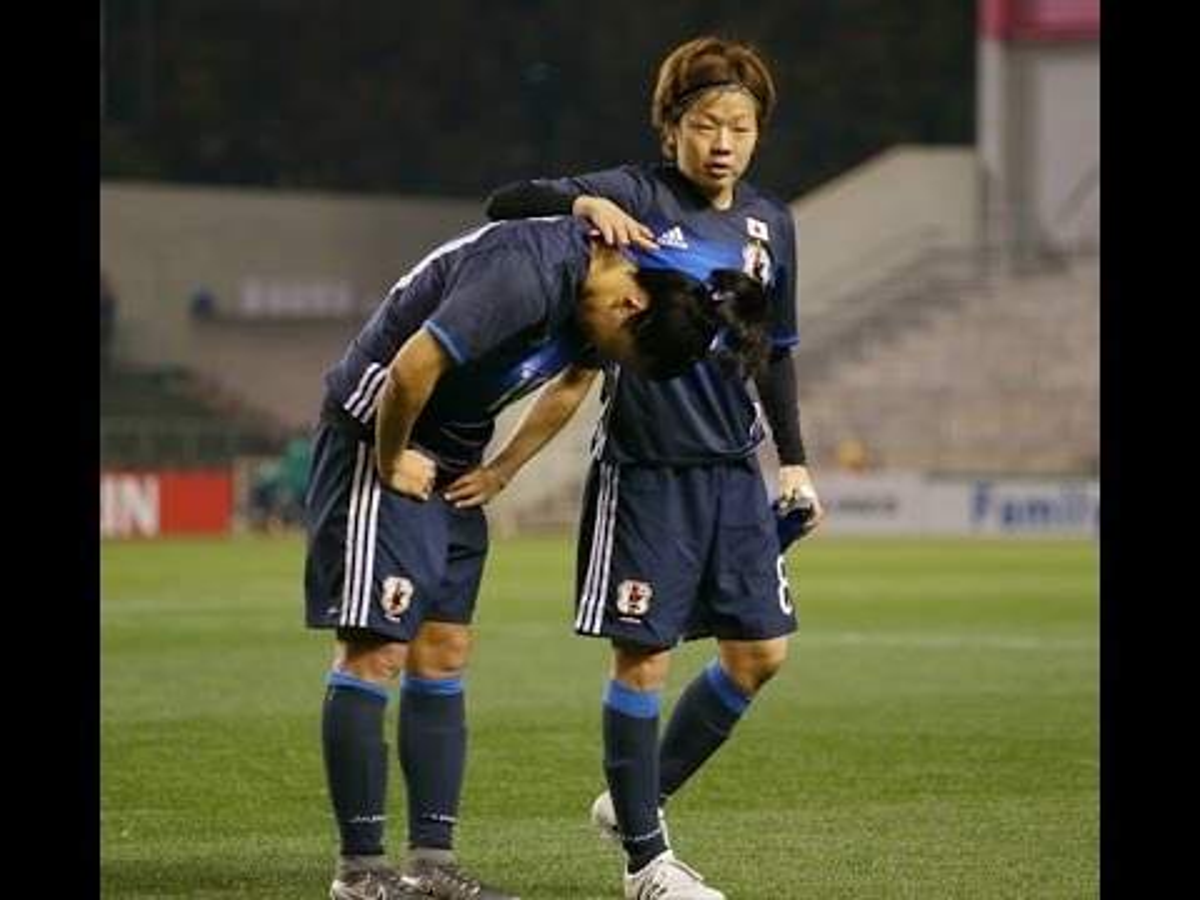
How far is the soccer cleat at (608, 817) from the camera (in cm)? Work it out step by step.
Endpoints: (590, 810), (670, 835)
Physical span: about 23.5 cm
Span in the image = sqrt((670 - 590)^2 + (835 - 810)^2) = 84 px
Focal length: about 5770 px
Depth = focal length * physical span / span in the image = 5770 * 23.5 / 84 = 1614.2 cm
